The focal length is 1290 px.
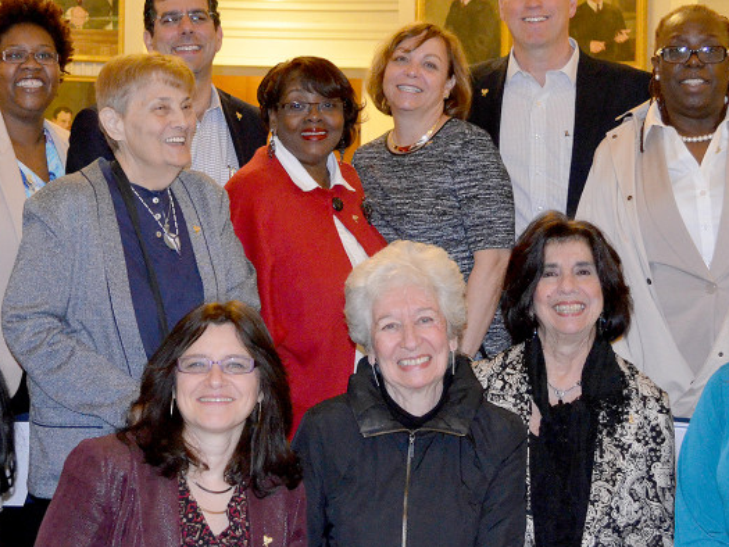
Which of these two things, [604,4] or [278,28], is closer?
[604,4]

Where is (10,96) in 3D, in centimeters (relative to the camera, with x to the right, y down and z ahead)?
(-117, -58, 417)

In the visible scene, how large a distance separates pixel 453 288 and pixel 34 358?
109cm

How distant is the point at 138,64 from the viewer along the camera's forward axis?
138 inches

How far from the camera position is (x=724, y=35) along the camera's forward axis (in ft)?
13.1

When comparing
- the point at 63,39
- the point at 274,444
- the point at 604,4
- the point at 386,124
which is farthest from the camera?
the point at 386,124

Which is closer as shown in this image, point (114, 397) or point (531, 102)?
point (114, 397)

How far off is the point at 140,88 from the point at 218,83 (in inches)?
524

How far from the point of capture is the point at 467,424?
3201mm

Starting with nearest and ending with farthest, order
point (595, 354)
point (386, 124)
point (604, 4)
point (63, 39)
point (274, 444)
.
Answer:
1. point (274, 444)
2. point (595, 354)
3. point (63, 39)
4. point (604, 4)
5. point (386, 124)

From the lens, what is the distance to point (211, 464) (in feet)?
9.81

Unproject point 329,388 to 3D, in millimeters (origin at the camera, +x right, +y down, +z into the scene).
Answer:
(-105, 340, 3845)

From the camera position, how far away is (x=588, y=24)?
12.1 metres

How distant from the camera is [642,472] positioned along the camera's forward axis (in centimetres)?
351

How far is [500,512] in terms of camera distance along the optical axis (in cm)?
324

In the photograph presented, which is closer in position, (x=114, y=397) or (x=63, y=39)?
(x=114, y=397)

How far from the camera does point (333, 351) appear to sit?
3.85 meters

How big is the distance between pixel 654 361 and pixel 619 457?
0.59m

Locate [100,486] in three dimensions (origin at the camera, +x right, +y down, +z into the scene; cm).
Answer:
(-59, 48, 288)

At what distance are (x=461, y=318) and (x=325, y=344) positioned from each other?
2.04 ft

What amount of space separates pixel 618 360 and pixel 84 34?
955cm

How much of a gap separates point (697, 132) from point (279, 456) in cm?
184

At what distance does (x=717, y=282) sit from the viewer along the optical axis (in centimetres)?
400
